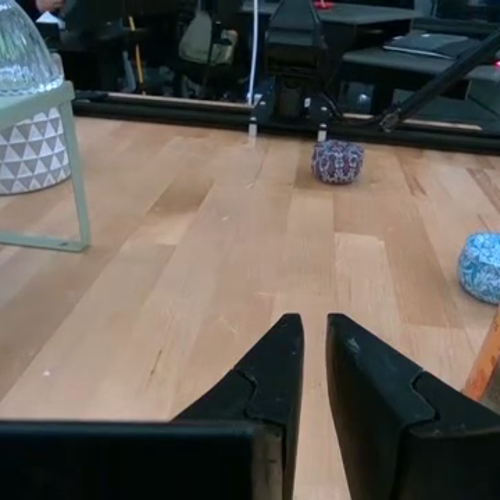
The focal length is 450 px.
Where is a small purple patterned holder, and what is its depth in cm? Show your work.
Position in the image: (338, 159)
Endpoints: (313, 159), (361, 165)
Apparent size = √((361 - 313)² + (165 - 159)²) = 48 px
True size ≈ 5.8 cm
Distance = focal length × true size / apparent size = 450 × 5.8 / 48 = 54.4 cm
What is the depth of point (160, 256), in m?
0.397
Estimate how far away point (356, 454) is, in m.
0.079
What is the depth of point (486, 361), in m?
0.239
